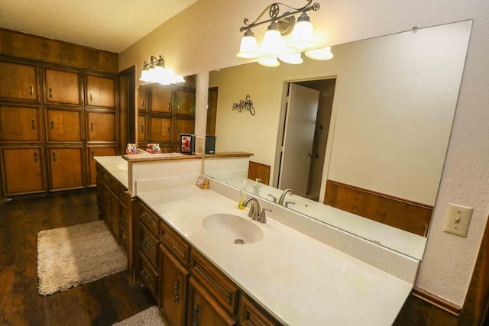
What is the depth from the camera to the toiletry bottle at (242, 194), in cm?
162.1
